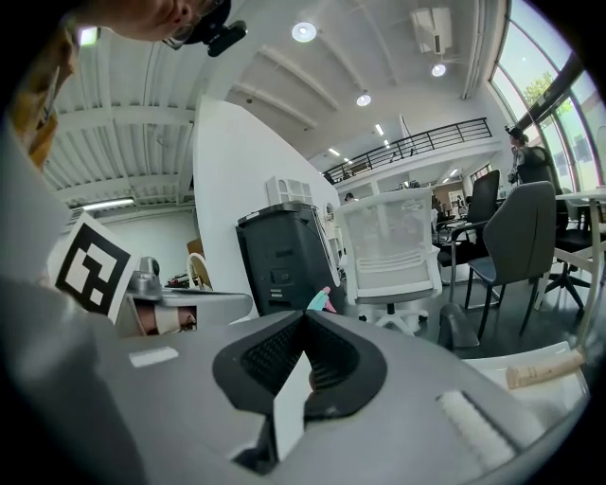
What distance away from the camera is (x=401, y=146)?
157.75 inches

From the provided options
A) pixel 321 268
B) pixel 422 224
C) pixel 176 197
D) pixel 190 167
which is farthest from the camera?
pixel 176 197

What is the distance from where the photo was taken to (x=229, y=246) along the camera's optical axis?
1017 mm

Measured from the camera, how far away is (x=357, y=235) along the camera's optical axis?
662 mm

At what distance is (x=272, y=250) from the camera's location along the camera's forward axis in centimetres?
95.9

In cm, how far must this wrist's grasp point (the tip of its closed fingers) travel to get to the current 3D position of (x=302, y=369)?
32.2

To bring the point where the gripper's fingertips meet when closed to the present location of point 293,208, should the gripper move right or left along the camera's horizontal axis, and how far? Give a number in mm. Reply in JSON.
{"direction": "left", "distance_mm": 69}

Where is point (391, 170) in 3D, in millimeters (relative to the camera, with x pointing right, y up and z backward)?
(2951, 2388, -4145)

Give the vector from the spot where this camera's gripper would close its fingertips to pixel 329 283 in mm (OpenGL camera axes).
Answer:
(196, -286, -969)

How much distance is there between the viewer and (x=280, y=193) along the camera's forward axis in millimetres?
2377

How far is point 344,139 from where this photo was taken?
16.217 feet

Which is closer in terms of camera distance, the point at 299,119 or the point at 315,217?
the point at 315,217

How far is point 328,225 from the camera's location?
3.410 meters

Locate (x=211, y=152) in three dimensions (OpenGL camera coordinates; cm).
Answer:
(-77.8, 72.9, -96.2)

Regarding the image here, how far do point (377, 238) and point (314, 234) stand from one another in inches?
19.63

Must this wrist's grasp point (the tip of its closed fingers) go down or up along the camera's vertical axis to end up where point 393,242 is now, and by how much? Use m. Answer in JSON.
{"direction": "up", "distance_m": 0.040}

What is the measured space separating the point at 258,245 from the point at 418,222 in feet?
3.227

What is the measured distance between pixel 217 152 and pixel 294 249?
1.077 meters

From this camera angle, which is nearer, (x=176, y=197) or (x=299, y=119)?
(x=176, y=197)

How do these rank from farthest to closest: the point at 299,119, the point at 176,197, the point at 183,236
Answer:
the point at 299,119
the point at 183,236
the point at 176,197

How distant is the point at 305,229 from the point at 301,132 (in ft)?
21.579

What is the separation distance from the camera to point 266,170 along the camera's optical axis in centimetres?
239.4

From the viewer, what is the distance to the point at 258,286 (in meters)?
1.060

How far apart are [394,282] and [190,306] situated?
2.502ft

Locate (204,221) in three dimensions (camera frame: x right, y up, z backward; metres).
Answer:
(-0.719, 0.136, -0.895)

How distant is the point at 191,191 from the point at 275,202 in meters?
2.152
